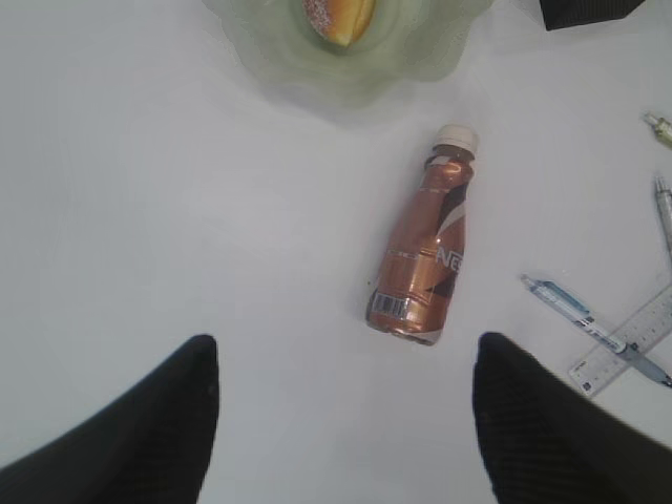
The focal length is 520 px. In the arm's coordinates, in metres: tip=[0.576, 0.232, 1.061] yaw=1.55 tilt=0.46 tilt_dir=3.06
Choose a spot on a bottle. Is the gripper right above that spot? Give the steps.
Bottle: pixel (410, 301)
Spot straight below the gripper: (328, 308)
Gap right in the picture ≈ 0.056 m
Gap up in the picture ≈ 0.008 m
Picture right, in the arm's axes = (cos(yaw), sin(yaw)) = (cos(1.55), sin(1.55)) = (0.021, 1.000)
Picture up, in the arm's axes = (-sin(yaw), cos(yaw)) = (-1.000, 0.021)
Move = gap right × picture right + gap up × picture up = 0.056 × (0.021, 1.000) + 0.008 × (-1.000, 0.021) = (-0.007, 0.056) m
New position = tip + move = (0.576, 0.232) + (-0.007, 0.056) = (0.569, 0.288) m
Length of the move = √((-0.007)² + 0.056²) = 0.056 m
Lined up (within 0.02 m)? 0.056 ≥ 0.02, so no
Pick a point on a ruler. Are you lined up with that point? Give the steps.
Ruler: pixel (649, 324)
Spot straight below the gripper: (328, 308)
Gap right in the picture ≈ 0.255 m
Gap up in the picture ≈ -0.009 m
Picture right, in the arm's axes = (cos(yaw), sin(yaw)) = (cos(1.55), sin(1.55)) = (0.021, 1.000)
Picture up, in the arm's axes = (-sin(yaw), cos(yaw)) = (-1.000, 0.021)
Move = gap right × picture right + gap up × picture up = 0.255 × (0.021, 1.000) + (-0.009) × (-1.000, 0.021) = (0.014, 0.255) m
New position = tip + move = (0.576, 0.232) + (0.014, 0.255) = (0.590, 0.487) m
Length of the move = √(0.014² + 0.255²) = 0.255 m
Lined up (within 0.02 m)? 0.255 ≥ 0.02, so no
